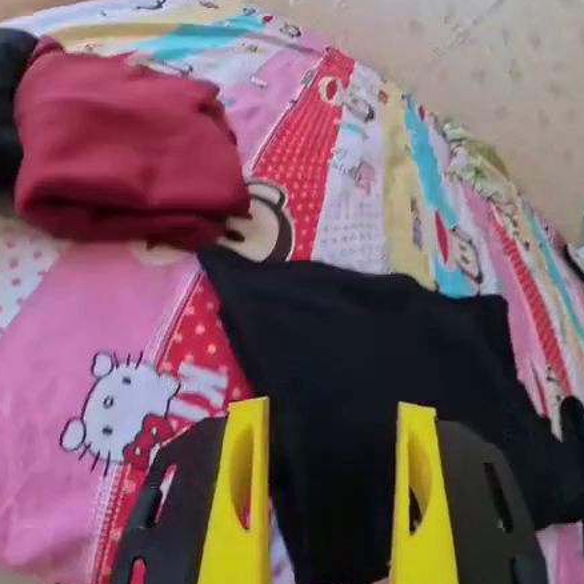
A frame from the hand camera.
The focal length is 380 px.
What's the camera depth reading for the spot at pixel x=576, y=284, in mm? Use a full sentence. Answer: From where the picture was taken, the spot at pixel x=576, y=284 is about 1324 mm away.
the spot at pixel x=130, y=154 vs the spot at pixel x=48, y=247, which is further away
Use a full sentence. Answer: Looking at the spot at pixel x=130, y=154 and the spot at pixel x=48, y=247, the one further back is the spot at pixel x=130, y=154.
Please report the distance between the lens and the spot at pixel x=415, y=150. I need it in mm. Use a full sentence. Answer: The scene depth at the spot at pixel x=415, y=150 is 1055 mm.
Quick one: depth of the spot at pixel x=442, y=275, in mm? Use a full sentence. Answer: From the lens, the spot at pixel x=442, y=275 is about 652 mm away.
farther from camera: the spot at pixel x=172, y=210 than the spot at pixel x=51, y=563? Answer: yes
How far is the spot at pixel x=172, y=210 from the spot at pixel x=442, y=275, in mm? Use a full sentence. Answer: Taking depth into account, the spot at pixel x=172, y=210 and the spot at pixel x=442, y=275 are 473 mm apart.
